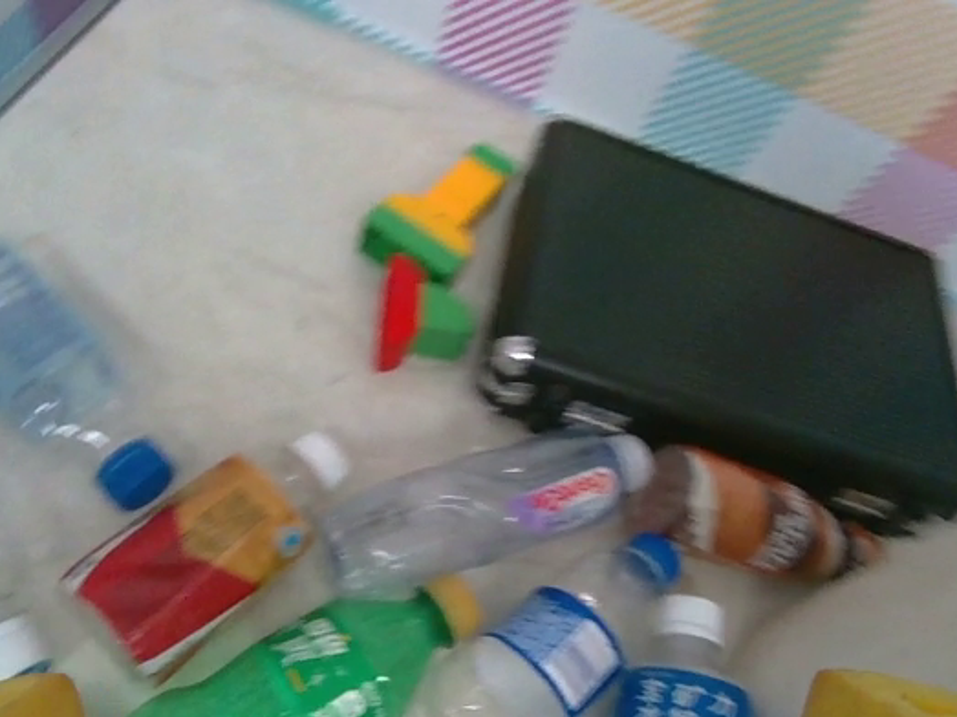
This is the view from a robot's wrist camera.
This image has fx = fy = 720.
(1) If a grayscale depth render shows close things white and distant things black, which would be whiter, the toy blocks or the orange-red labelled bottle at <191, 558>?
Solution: The orange-red labelled bottle
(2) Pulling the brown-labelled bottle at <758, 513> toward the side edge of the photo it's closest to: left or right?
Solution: Right
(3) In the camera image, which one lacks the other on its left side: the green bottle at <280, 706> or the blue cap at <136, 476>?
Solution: The blue cap
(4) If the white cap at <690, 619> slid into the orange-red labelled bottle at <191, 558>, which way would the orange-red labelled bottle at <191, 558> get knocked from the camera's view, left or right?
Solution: Left
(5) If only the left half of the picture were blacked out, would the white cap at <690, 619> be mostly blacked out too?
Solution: No
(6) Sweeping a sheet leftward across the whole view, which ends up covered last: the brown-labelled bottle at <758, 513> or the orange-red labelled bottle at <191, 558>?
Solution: The orange-red labelled bottle
